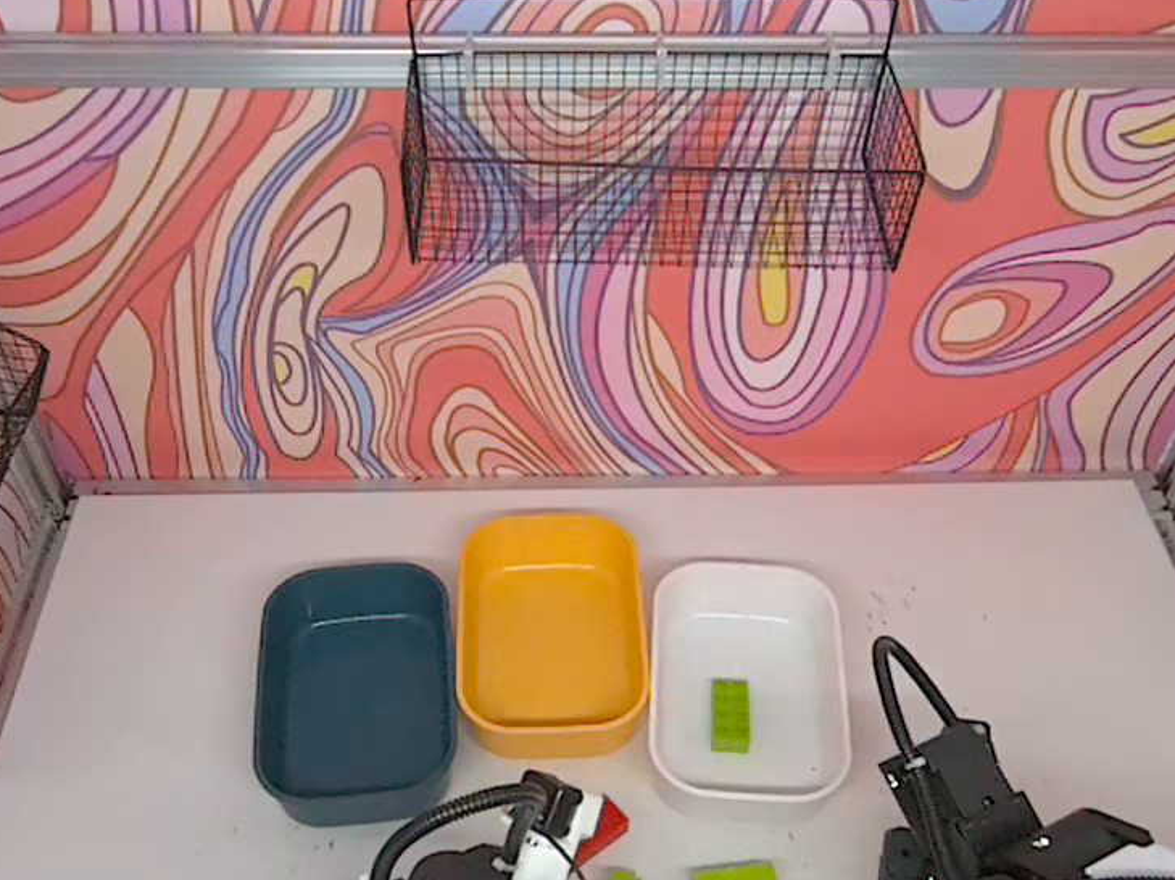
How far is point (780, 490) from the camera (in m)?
1.283
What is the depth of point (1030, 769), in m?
1.025
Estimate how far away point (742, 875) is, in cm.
94.0
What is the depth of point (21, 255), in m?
1.065
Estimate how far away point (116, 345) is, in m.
1.151
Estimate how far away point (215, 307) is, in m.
1.126
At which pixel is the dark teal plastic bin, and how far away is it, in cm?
(357, 708), 109.4 cm
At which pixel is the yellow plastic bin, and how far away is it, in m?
(556, 626), 1.110 m
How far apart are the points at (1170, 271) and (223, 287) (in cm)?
89.2
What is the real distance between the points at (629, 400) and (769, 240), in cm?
21.7
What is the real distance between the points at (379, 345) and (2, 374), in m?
0.372
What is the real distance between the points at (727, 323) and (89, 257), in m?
0.601
